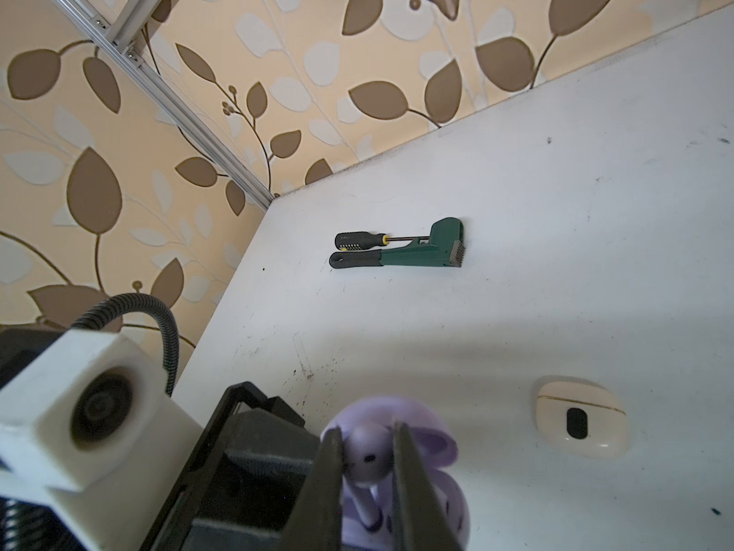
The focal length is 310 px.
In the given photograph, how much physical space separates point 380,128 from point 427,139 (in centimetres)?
11.1

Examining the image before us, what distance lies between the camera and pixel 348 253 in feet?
1.582

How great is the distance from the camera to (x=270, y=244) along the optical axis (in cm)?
69.4

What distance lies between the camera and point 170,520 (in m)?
0.124

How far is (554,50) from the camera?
1.500ft

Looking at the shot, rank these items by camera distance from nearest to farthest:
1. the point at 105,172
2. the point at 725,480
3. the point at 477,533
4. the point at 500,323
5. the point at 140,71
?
the point at 725,480 → the point at 477,533 → the point at 500,323 → the point at 105,172 → the point at 140,71

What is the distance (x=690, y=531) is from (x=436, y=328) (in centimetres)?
21.3

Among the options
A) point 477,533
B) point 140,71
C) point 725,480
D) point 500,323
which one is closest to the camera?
point 725,480

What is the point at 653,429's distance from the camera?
0.212m

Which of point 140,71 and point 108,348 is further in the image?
point 140,71

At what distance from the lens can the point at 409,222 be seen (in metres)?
0.470

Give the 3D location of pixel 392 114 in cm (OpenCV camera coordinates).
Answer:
(4.9, -29.4, 59.7)

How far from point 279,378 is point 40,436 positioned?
37.7 centimetres

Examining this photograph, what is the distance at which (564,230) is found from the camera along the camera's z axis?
12.82 inches

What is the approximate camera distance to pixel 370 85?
564mm

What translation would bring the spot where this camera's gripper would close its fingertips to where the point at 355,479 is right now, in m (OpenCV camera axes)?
(-0.002, 0.005, -0.007)

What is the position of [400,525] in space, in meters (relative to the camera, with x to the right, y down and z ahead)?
(0.007, 0.052, 0.069)

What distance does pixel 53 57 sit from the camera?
21.21 inches

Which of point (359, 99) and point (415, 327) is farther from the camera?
point (359, 99)

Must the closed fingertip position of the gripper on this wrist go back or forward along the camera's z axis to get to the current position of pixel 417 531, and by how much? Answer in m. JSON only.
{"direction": "back", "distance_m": 0.035}

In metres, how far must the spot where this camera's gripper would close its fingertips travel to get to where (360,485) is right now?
0.010

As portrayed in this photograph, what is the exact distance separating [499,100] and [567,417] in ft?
1.616

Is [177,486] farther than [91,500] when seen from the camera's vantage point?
Yes

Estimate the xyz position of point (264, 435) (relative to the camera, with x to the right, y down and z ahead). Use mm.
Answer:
(-47, 69, 142)

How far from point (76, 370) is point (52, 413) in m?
0.011

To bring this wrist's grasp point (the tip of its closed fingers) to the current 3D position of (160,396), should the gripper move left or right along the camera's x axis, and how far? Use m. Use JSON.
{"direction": "left", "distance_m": 0.076}

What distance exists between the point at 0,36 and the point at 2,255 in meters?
0.338
